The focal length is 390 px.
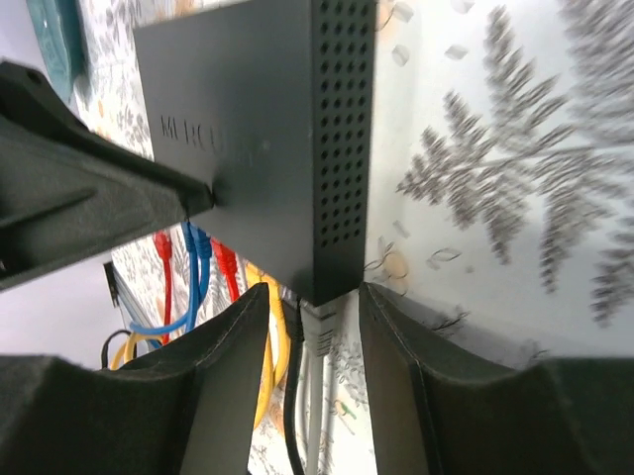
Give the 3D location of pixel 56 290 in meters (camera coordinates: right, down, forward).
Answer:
(-0.441, 0.082, 0.653)

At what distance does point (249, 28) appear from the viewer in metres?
0.124

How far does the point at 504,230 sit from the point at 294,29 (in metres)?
0.079

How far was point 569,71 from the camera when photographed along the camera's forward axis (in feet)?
0.267

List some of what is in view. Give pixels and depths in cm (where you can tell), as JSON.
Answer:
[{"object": "grey-white plug", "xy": [319, 332], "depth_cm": 15.5}, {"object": "yellow cable", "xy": [269, 356]}]

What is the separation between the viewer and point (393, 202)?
0.425 ft

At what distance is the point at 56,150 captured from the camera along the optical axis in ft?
0.485

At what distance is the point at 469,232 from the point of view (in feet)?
0.362

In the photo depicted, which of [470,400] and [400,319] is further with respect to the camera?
[400,319]

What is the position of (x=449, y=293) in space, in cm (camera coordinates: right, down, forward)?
(4.1, 1.6, 12.1)

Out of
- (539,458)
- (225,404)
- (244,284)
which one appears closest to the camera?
(539,458)

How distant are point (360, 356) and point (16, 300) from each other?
678 mm

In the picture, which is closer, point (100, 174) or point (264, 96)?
point (264, 96)

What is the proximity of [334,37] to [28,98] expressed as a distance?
151 millimetres

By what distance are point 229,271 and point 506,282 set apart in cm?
16.1

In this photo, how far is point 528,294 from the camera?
3.99 inches

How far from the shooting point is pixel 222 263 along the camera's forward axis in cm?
22.8

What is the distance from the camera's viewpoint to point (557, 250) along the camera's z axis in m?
0.093
